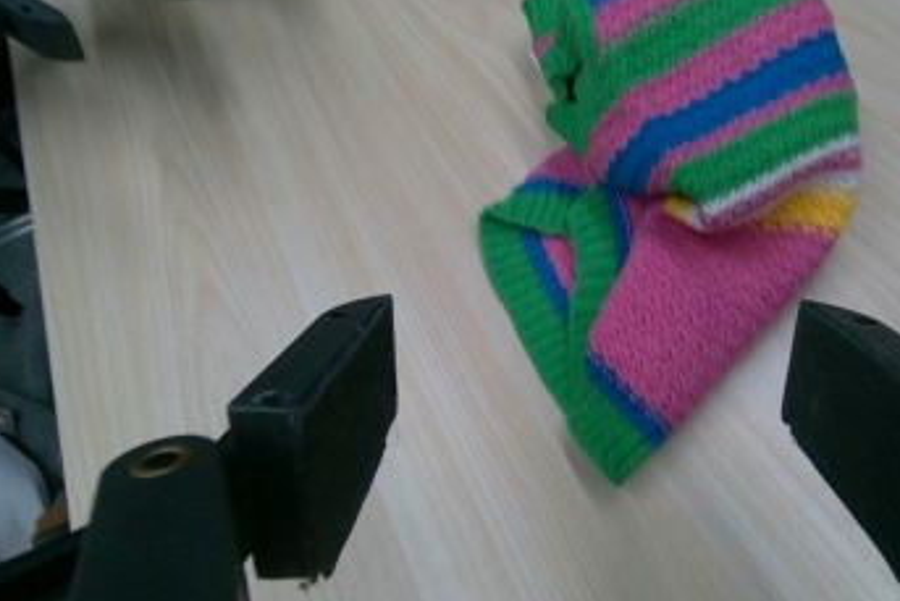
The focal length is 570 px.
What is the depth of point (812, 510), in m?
0.171
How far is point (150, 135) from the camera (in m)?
0.292
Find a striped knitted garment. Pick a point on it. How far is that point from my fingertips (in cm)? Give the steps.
Where the fingertips would meet: at (579, 332), depth ≈ 11.2 cm
Striped knitted garment: at (659, 234), depth ≈ 18.8 cm
Ahead = object depth − fingertip depth = 18.8 − 11.2 = 7.6 cm
Right of the fingertips ≈ 3.3 cm
Down from the fingertips ≈ -2.7 cm
Distance = √(ahead² + right² + down²) = √(7.6² + 3.3² + (-2.7)²) = 8.7 cm
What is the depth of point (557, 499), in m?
0.184
